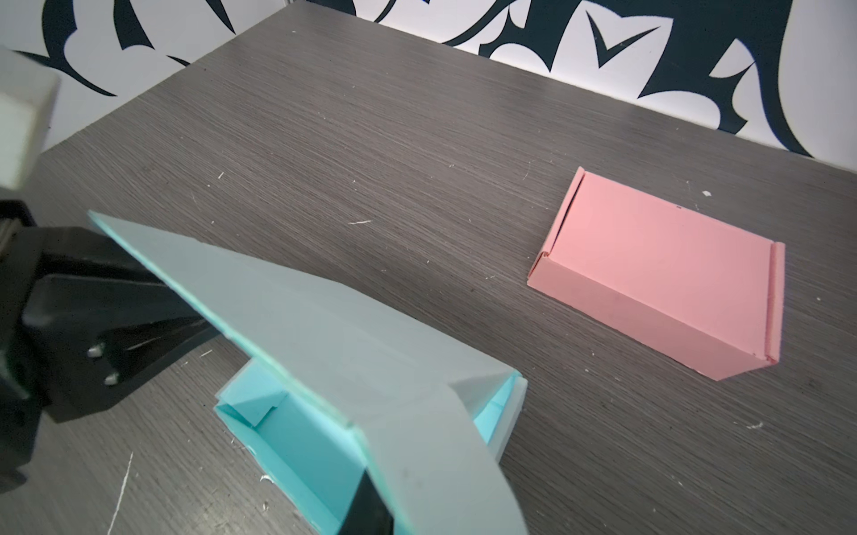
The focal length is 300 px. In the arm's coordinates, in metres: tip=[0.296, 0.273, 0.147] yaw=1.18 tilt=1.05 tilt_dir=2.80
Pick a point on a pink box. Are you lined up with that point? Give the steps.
Pink box: pixel (667, 273)
Spot straight below the gripper: (429, 462)
Error right in the picture ≈ 0.178 m
Error up in the picture ≈ 0.109 m
Picture right, in the arm's axes = (cos(yaw), sin(yaw)) = (cos(1.18), sin(1.18)) = (0.381, 0.925)
Picture up, in the arm's axes = (-sin(yaw), cos(yaw)) = (-0.925, 0.381)
Move = error right × picture right + error up × picture up = 0.178 × (0.381, 0.925) + 0.109 × (-0.925, 0.381) = (-0.033, 0.206) m
New position = tip + move = (0.296, 0.273) + (-0.033, 0.206) = (0.263, 0.479) m
Distance to move = √((-0.033)² + 0.206²) = 0.209 m
Lined up (within 0.02 m)? 0.209 ≥ 0.02, so no
